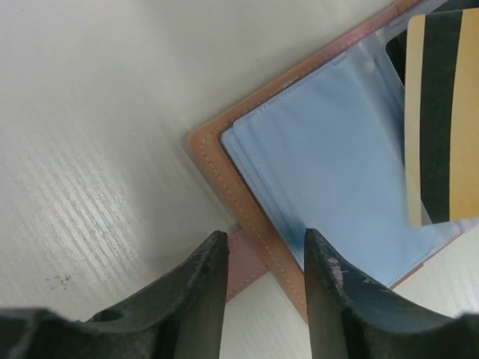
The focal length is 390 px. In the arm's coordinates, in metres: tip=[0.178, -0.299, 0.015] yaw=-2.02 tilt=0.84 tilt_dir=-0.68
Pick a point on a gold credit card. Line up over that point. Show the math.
Gold credit card: at (468, 133)
Where the gripper would land: (262, 237)
Offset right in the image ≈ 0.082 m
Offset up in the image ≈ 0.040 m
Image right, in the arm's axes = (cos(yaw), sin(yaw)) = (cos(-2.02), sin(-2.02)) = (-0.434, -0.901)
Image up, in the arm's axes = (-sin(yaw), cos(yaw)) = (0.901, -0.434)
Move = offset right · image right + offset up · image up = 0.082 · (-0.434, -0.901) + 0.040 · (0.901, -0.434) = (0.000, -0.091) m
Goal = tip + move = (0.178, -0.299) + (0.000, -0.091) = (0.178, -0.390) m
Length of the move = √(0.000² + (-0.091)²) = 0.091 m
Lined up already (within 0.02 m)? 0.091 ≥ 0.02, so no
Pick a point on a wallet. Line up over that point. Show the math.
Wallet: at (299, 153)
Where the gripper would land: (262, 237)
Offset right in the image ≈ 0.013 m
Offset up in the image ≈ 0.033 m
Image right, in the arm's axes = (cos(yaw), sin(yaw)) = (cos(-2.02), sin(-2.02)) = (-0.434, -0.901)
Image up, in the arm's axes = (-sin(yaw), cos(yaw)) = (0.901, -0.434)
Move = offset right · image right + offset up · image up = 0.013 · (-0.434, -0.901) + 0.033 · (0.901, -0.434) = (0.024, -0.026) m
Goal = tip + move = (0.178, -0.299) + (0.024, -0.026) = (0.202, -0.325) m
Length of the move = √(0.024² + (-0.026)²) = 0.035 m
Lined up already (within 0.02 m)? 0.035 ≥ 0.02, so no
